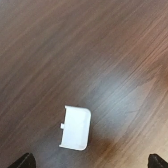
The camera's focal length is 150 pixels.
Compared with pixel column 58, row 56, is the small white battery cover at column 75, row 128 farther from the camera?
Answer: Nope
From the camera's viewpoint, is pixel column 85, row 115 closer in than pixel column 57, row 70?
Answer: Yep
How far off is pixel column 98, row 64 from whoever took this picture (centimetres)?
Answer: 21.9 centimetres
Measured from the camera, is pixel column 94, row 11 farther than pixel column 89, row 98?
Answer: Yep
